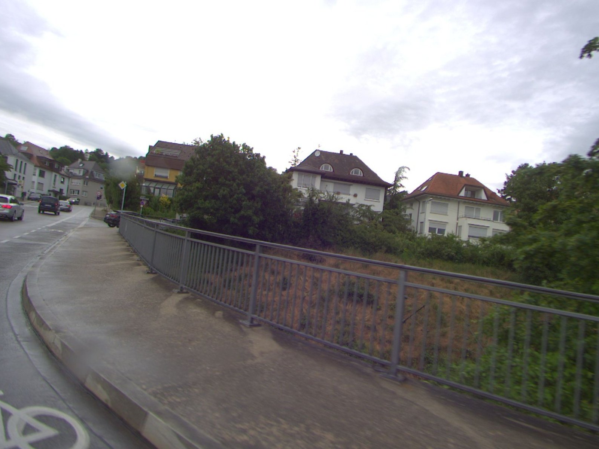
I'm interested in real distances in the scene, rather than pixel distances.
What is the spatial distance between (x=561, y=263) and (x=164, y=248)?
751 cm

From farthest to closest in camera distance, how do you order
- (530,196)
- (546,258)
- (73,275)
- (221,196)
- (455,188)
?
(455,188)
(530,196)
(221,196)
(73,275)
(546,258)

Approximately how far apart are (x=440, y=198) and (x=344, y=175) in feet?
52.0

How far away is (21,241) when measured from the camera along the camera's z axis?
1332 centimetres

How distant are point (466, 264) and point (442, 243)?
121 inches

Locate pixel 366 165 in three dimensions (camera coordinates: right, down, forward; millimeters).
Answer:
(10938, -9211, 60648)

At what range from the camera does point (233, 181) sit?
93.6ft

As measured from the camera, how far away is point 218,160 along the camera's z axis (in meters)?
28.9

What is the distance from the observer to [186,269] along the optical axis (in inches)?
278

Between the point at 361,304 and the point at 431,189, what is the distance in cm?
3642

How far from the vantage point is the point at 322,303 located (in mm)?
27904

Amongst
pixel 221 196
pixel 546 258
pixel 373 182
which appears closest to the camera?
pixel 546 258

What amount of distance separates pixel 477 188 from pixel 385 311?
40115 mm

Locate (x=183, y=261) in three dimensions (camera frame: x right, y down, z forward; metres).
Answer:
(-2.26, 0.69, 7.17)

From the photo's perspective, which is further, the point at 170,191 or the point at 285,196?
the point at 170,191

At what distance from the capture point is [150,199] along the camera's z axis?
161 feet

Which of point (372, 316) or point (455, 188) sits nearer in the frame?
point (372, 316)

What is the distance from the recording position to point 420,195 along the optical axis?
58.8 meters

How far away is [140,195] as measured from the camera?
4901cm

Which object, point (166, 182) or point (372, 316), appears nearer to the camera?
point (372, 316)

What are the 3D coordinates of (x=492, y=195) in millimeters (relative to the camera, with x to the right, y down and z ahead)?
(31653, -4546, 60388)

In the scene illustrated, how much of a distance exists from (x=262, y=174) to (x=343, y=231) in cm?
1042

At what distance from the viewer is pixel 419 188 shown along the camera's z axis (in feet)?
214
